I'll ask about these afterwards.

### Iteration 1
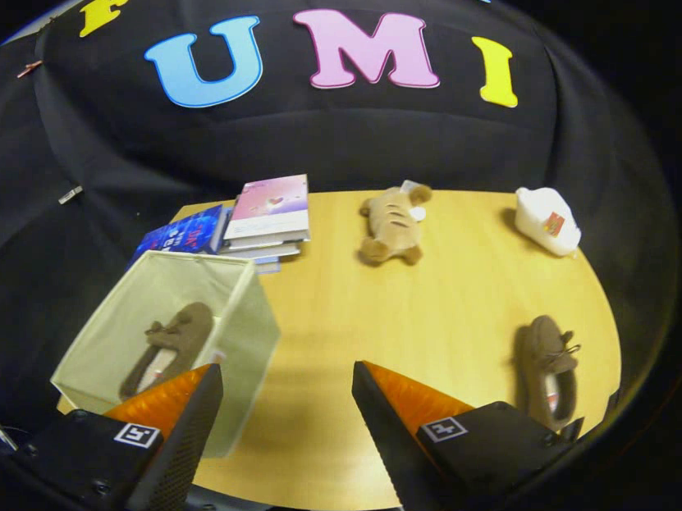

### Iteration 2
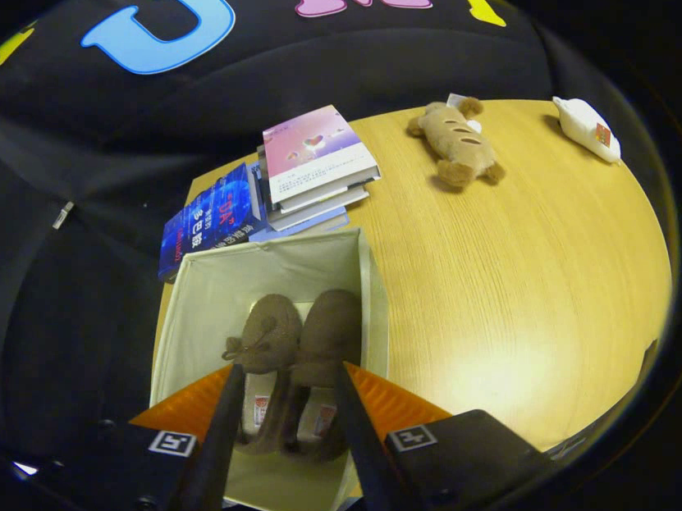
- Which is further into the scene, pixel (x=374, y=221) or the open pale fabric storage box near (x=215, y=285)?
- pixel (x=374, y=221)
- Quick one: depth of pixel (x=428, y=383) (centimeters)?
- 27.8 cm
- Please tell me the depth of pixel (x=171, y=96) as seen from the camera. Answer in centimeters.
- 44.2 cm
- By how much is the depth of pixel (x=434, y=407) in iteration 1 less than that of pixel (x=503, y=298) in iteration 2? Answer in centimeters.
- 21.4 cm
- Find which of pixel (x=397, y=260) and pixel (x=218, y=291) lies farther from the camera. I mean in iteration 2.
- pixel (x=397, y=260)
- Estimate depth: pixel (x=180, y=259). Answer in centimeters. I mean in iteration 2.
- 44.9 cm
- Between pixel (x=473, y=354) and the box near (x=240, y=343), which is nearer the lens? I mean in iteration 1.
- the box near (x=240, y=343)
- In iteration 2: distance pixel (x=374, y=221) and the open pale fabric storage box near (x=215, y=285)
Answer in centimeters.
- 26.3 cm
